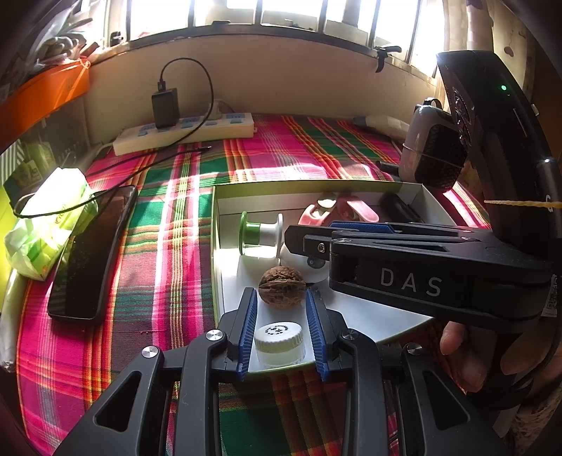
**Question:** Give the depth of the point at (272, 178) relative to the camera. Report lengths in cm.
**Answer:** 24.9 cm

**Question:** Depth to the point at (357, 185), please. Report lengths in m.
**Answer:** 0.204 m

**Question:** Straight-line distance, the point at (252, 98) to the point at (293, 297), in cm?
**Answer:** 43.9 cm

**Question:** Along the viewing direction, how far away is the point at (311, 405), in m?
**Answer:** 0.102 m

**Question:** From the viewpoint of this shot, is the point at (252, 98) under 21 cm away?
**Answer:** no

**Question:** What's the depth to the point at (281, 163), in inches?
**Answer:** 10.7 in

